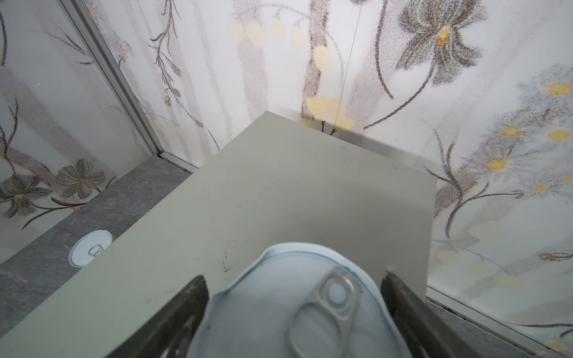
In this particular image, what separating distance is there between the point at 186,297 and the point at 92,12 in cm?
66.7

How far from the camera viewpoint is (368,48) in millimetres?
265

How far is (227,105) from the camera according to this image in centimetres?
44.9

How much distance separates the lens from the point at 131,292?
5.10 inches

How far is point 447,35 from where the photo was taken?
0.733 feet

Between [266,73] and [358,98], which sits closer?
[358,98]

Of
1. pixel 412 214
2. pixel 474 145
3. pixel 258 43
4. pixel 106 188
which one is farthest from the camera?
pixel 106 188

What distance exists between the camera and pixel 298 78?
13.21 inches

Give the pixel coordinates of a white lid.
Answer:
(279, 309)

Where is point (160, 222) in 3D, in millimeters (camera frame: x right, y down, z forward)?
(-107, 37, 161)

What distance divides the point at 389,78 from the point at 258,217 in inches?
9.70

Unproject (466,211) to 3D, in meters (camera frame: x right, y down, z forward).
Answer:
(0.291, 0.064, 0.343)

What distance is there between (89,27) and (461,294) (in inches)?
40.22

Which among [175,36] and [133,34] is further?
[133,34]

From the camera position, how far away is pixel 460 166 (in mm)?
303

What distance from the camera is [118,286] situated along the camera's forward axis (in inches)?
5.18

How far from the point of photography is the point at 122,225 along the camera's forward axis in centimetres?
52.5

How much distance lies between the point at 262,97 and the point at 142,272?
1.071ft
